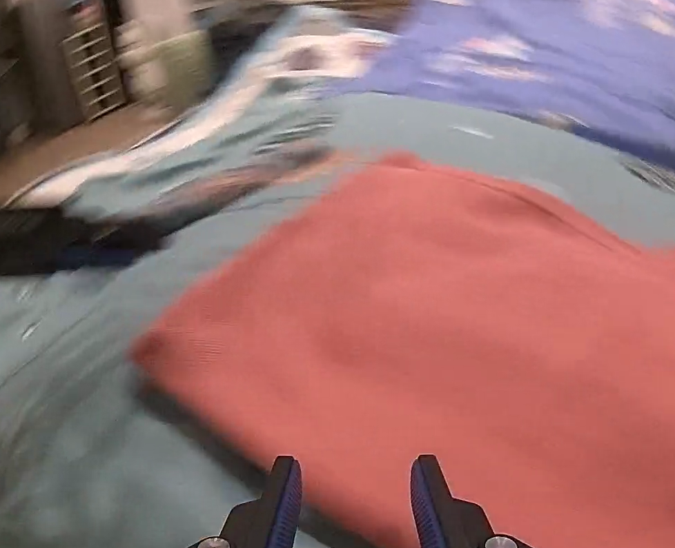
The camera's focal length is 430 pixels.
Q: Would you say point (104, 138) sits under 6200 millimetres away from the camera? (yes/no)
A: Yes.
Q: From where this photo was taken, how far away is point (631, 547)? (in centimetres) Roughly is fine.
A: ~10 centimetres.
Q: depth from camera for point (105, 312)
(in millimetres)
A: ~281 millimetres.
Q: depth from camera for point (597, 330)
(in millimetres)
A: ~194 millimetres.
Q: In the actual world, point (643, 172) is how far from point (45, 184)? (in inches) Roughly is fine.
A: ~41 inches.
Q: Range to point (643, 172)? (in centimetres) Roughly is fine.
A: ~39 centimetres.
